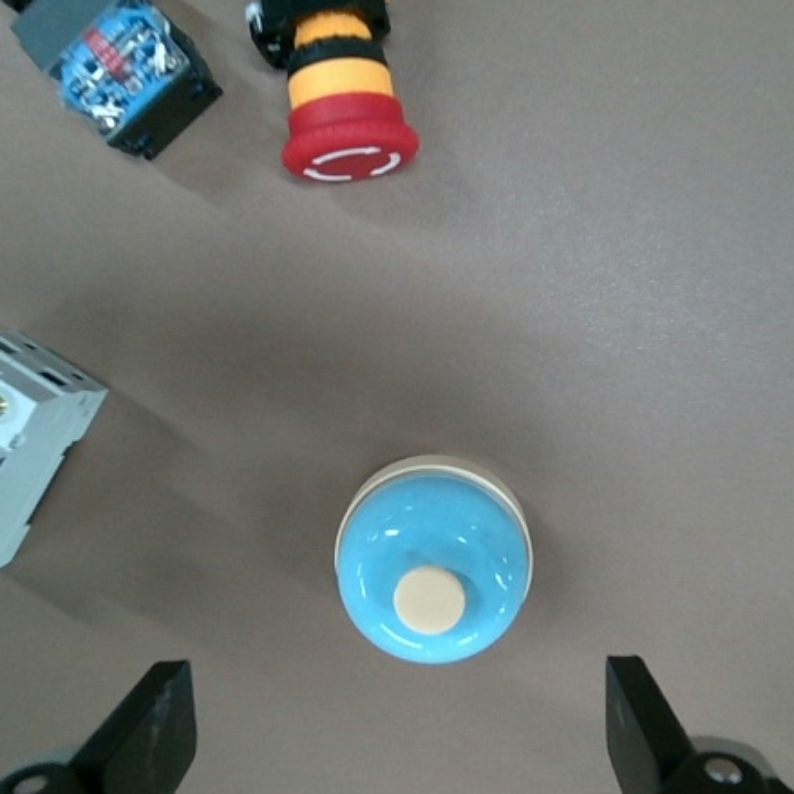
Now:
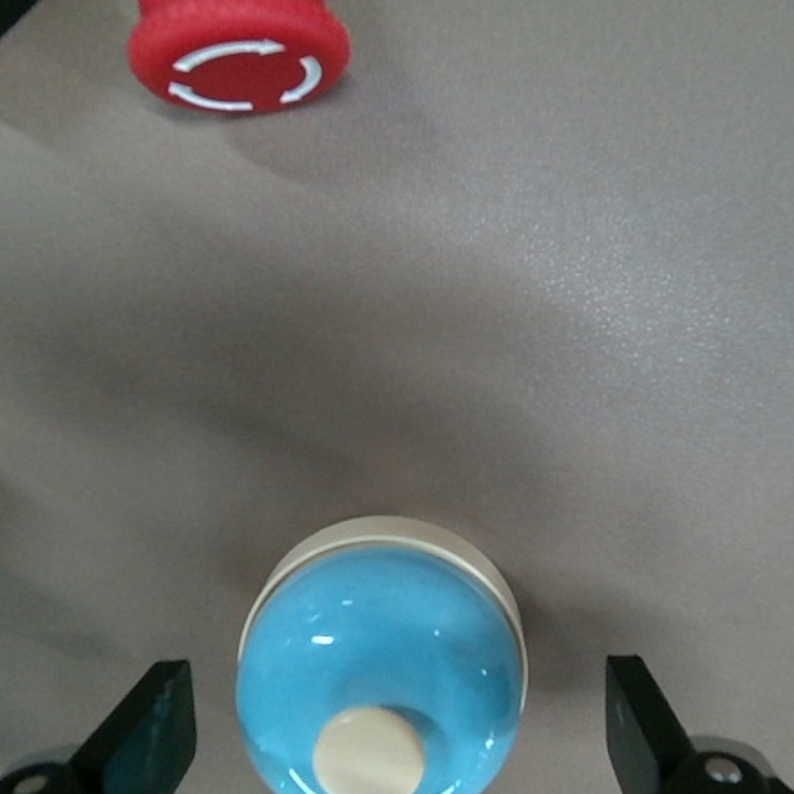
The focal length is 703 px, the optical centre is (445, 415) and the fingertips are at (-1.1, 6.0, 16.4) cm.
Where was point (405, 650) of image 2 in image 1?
[451, 537]
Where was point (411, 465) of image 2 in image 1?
[452, 420]
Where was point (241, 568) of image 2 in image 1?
[332, 493]
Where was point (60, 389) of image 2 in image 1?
[213, 366]
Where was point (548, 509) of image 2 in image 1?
[547, 450]
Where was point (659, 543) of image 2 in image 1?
[625, 475]
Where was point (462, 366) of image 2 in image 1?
[489, 351]
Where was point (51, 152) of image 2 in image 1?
[212, 205]
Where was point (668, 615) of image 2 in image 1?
[630, 527]
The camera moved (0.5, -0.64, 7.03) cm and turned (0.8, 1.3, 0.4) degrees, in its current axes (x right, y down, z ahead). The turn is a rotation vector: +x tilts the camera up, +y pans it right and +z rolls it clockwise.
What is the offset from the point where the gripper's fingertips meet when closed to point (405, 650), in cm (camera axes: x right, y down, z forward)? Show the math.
Same point in image 1: (451, 537)
Lens distortion: small
With the camera's turn undone = (451, 537) rotated by (-0.8, -1.3, -0.4) degrees = (436, 547)
Shift in y = 547 - 650 = -103 px
Pixels from centre = 547 - 415 = 132 px
Depth = (focal length × move down - pixels from centre × move ahead) / shift = (703 × (-0.64) - 132 × 7.03) / (-103) = (-449.92 - 927.96) / (-103) = -1377.88 / (-103) = 13.4 cm
Right of the camera = (x - centre x) × depth / focal length = (405 - 445) × 13.4 / 703 = -0.8 cm
Down from the camera = (y - centre y) × depth / focal length = (650 - 415) × 13.4 / 703 = 4.5 cm
Offset = (right, down, depth) - fingertips = (-0.8, 4.5, 13.4) - (-1.1, 6.0, 16.4) = (0.3, -1.5, -3.0) cm
Would closing now pinch that exact spot? maybe
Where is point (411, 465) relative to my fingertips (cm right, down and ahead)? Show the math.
Same point in image 1: (452, 420)
Lens distortion: small
With the camera's turn undone = (452, 420) rotated by (-0.8, -1.3, -0.4) degrees = (436, 430)
Shift in y = 430 - 465 = -35 px
Pixels from centre = 430 - 415 = 15 px
Depth = (focal length × move down - pixels from centre × move ahead) / shift = (703 × (-0.64) - 15 × 7.03) / (-35) = (-449.92 - 105.45) / (-35) = -555.37 / (-35) = 15.9 cm
Right of the camera = (x - centre x) × depth / focal length = (411 - 445) × 15.9 / 703 = -0.8 cm
Down from the camera = (y - centre y) × depth / focal length = (465 - 415) × 15.9 / 703 = 1.1 cm
Offset = (right, down, depth) - fingertips = (-0.8, 1.1, 15.9) - (-1.1, 6.0, 16.4) = (0.3, -4.9, -0.5) cm
Would closing now pinch that exact spot? no
